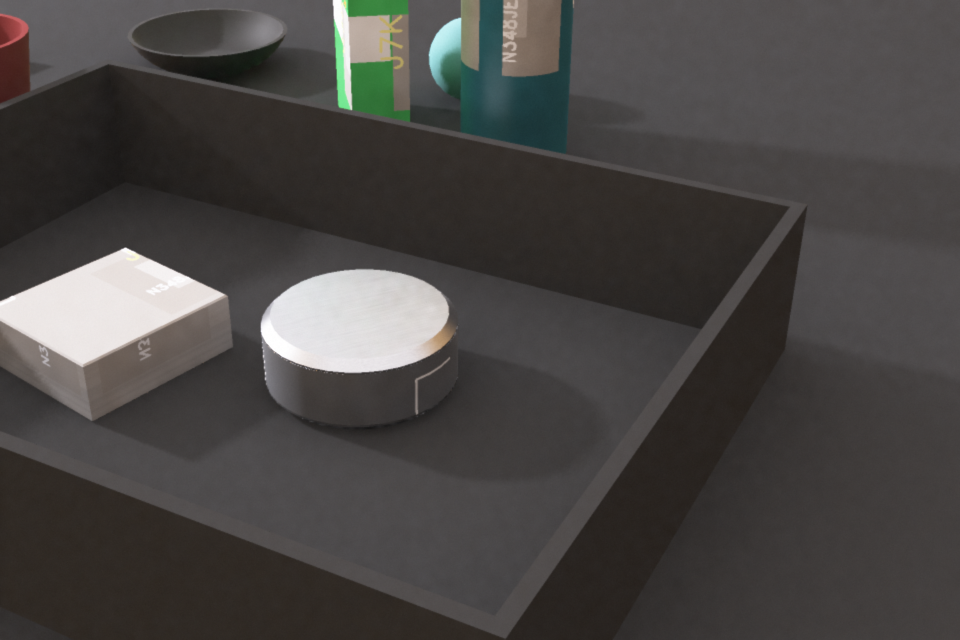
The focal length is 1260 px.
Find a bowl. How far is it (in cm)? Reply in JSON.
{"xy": [208, 40], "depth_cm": 95.5}
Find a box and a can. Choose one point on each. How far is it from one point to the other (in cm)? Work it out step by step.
Box: at (111, 331), depth ≈ 53.9 cm
Can: at (360, 348), depth ≈ 51.7 cm
Difference across the image ≈ 10.9 cm
Depth difference = 53.9 - 51.7 = 2.2 cm
Straight-line distance = √(difference across the image² + depth difference²) = √(10.9² + 2.2²) = 11.1 cm
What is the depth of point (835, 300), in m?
0.634
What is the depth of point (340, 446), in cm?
51.7
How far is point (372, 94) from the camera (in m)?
0.766
